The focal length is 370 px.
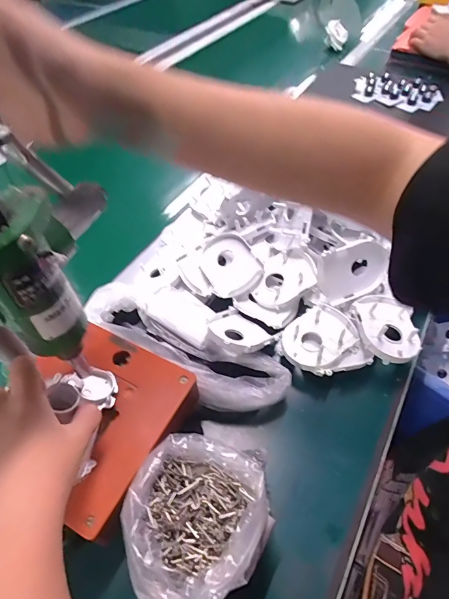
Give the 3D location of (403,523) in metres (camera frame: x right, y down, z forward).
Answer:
(0.120, 0.149, 0.249)

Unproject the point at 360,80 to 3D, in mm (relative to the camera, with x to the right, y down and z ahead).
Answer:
(313, -503, 859)

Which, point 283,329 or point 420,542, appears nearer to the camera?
point 420,542

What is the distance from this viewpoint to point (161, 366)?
360 mm

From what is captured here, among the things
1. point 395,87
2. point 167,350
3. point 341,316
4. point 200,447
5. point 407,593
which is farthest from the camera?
point 395,87

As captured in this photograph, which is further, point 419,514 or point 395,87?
point 395,87

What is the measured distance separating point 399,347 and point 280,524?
0.22m

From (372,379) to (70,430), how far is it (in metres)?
0.32

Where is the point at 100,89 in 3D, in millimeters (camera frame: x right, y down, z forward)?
(-73, -123, 219)

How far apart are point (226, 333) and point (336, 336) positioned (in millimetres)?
124

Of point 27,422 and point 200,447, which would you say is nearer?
point 27,422

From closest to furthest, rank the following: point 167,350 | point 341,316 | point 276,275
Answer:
point 167,350 < point 341,316 < point 276,275

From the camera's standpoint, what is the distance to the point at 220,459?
0.978 feet

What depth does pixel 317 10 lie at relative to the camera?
4.524ft

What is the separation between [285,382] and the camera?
0.38 meters

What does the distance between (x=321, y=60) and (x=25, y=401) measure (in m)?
1.15

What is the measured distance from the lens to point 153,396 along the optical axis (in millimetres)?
345

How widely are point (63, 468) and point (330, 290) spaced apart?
33.0cm

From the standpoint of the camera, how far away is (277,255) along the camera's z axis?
0.48 m

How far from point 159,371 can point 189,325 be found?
0.298ft

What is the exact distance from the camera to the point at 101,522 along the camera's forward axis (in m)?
0.28

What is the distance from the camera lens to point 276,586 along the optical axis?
31.1 cm

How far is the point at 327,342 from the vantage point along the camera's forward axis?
0.42m
